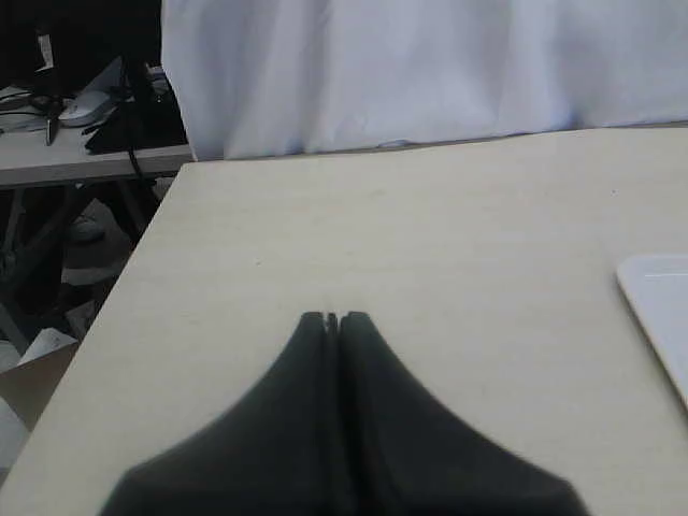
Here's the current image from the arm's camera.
Prompt: quick q: the white tray at <658, 296> under 30 centimetres from the cam?
Response: no

Prompt: So how far away from us is the surface at <266, 221> in this picture? [centimeters]
Response: ~52.5 centimetres

Prompt: How much is the distance from the surface at <590, 269> to the white tray at <658, 296>? [centimeters]
Response: ~5.1 centimetres

